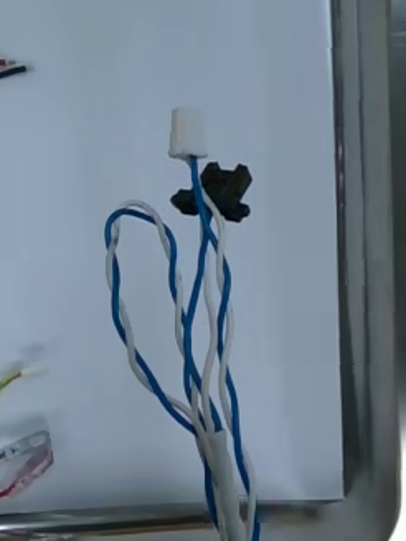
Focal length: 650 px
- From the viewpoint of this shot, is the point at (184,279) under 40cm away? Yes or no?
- yes
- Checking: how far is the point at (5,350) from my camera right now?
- approx. 23.2cm
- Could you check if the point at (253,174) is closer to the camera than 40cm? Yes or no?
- yes
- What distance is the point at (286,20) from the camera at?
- approx. 20.7cm
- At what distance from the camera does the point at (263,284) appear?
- approx. 22.6cm
